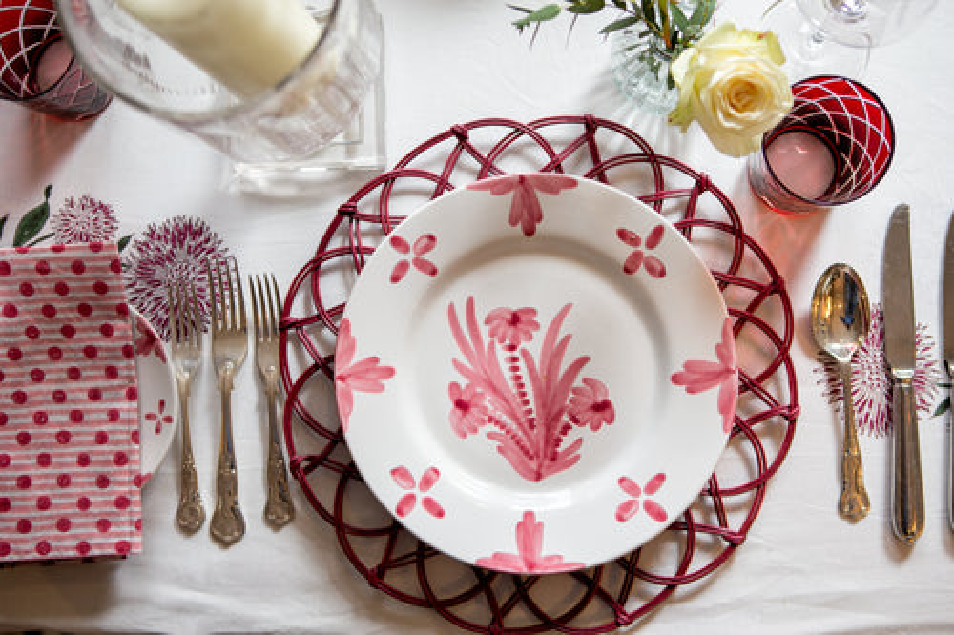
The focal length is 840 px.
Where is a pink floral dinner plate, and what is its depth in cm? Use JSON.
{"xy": [535, 372], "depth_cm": 55.5}
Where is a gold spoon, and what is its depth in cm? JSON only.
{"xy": [842, 346], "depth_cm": 57.0}
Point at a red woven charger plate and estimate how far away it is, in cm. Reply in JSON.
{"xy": [558, 590], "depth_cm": 55.9}
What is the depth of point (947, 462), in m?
0.57
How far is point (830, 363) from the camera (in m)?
0.58
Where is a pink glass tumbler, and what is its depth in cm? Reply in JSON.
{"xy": [823, 147], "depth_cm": 58.1}
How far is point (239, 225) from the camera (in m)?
0.58
